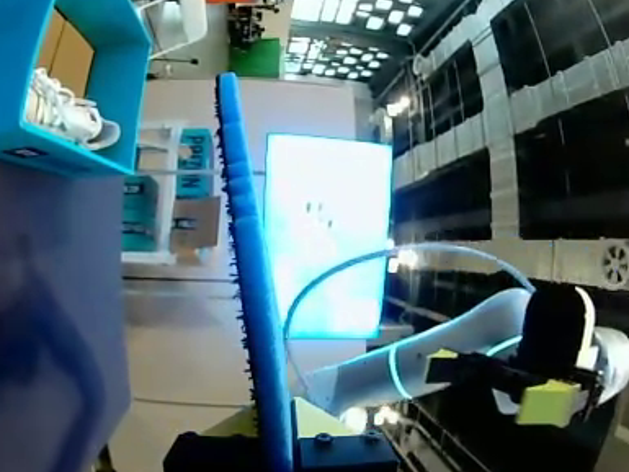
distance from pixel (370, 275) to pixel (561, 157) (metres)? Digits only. 3.53
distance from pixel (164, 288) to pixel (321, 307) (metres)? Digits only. 1.04
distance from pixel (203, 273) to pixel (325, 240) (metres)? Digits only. 0.87
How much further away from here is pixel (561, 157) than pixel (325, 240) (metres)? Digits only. 1.72
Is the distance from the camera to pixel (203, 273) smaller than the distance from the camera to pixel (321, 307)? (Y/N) N
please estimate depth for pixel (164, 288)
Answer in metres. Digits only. 2.05
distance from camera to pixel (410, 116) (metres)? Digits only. 6.67
